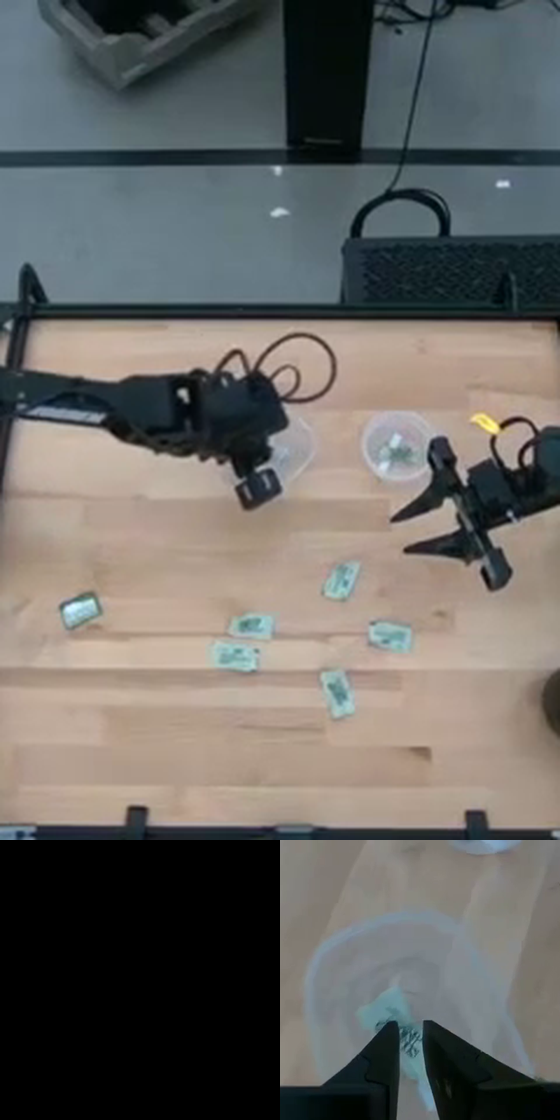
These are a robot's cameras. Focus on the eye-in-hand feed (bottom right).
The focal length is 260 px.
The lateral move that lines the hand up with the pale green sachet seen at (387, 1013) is 0.9 cm to the left.
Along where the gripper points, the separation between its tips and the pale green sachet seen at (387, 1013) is 5.8 cm.
